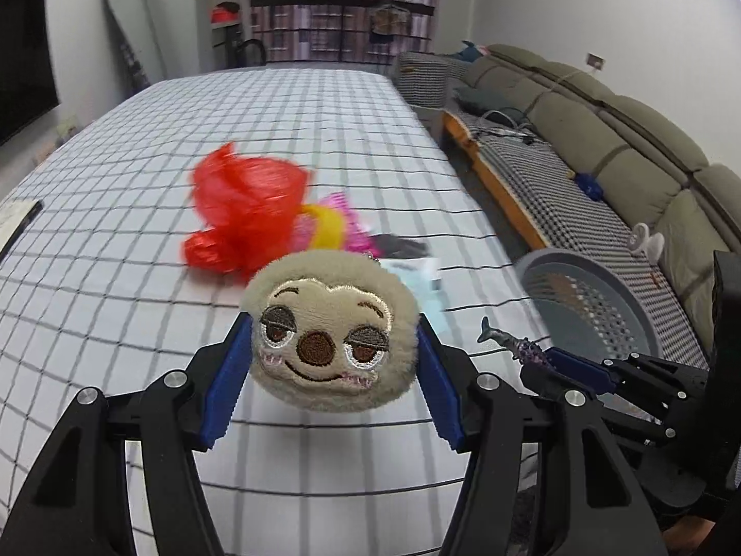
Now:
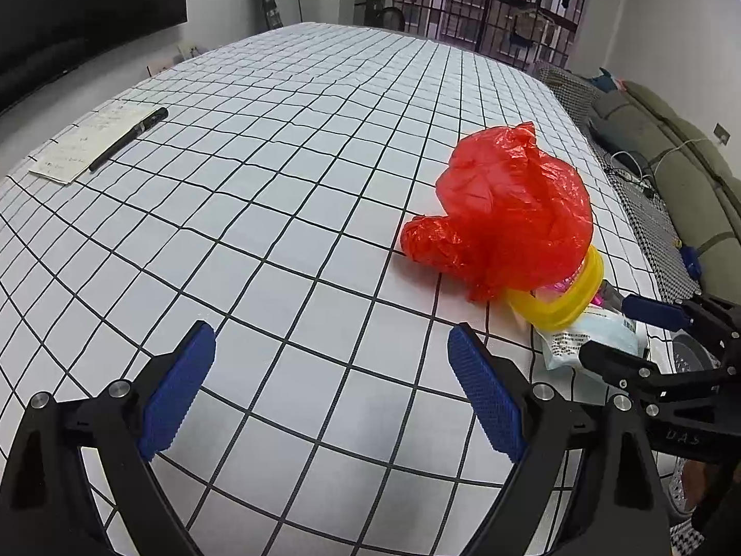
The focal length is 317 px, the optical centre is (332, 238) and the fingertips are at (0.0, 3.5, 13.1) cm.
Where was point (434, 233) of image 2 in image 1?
[193, 243]
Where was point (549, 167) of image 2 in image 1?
[247, 166]
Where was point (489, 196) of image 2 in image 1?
[220, 203]
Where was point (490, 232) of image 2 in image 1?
[233, 229]
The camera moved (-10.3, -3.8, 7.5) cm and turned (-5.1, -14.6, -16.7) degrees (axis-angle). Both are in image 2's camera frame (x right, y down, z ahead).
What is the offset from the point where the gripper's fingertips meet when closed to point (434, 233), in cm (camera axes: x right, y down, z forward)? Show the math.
Match in image 1: (193, 243)
Lens distortion: too large to triangulate
Depth ≈ 18.2 cm
Right of the camera ≈ 6.1 cm
Down from the camera ≈ -0.3 cm
Offset = (right, down, depth) - fingertips = (6.1, -0.3, 18.2) - (0.0, 3.5, 13.1) = (6.1, -3.8, 5.1) cm
Between the fingers? no
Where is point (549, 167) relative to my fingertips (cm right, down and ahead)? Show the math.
Match in image 1: (247, 166)
Lens distortion: too large to triangulate
Depth ≈ 13.7 cm
Right of the camera ≈ 11.6 cm
Down from the camera ≈ -3.8 cm
Offset = (right, down, depth) - fingertips = (11.6, -3.8, 13.7) - (0.0, 3.5, 13.1) = (11.6, -7.3, 0.6) cm
Between the fingers? no
